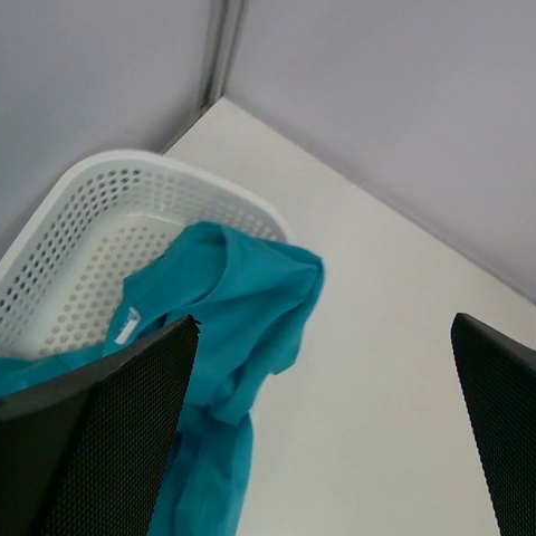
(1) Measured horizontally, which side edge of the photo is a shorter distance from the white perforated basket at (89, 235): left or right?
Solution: left
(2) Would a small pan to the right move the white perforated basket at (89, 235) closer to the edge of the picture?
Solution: yes
